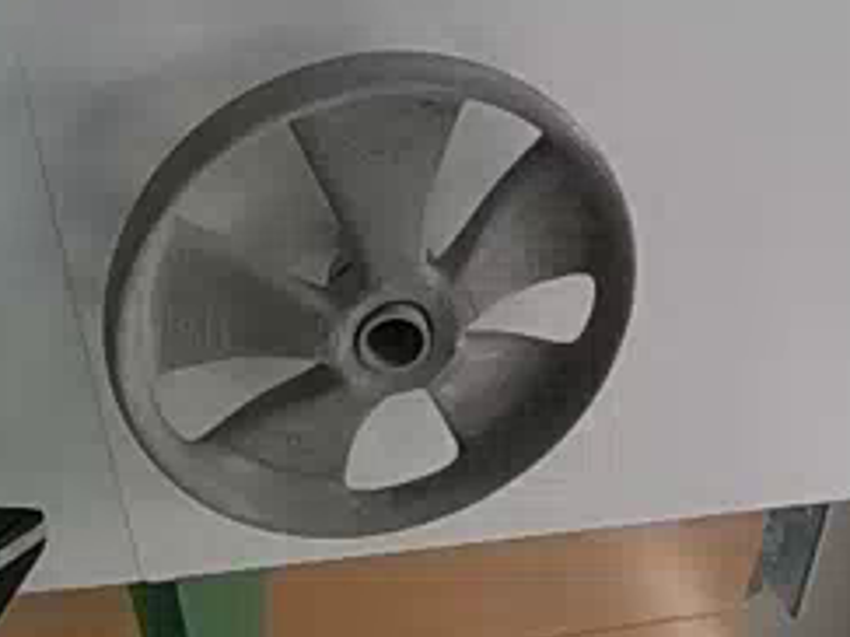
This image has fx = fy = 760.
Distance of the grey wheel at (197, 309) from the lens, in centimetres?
The depth is 38.2 centimetres.
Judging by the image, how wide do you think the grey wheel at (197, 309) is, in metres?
Probably around 0.270 metres.
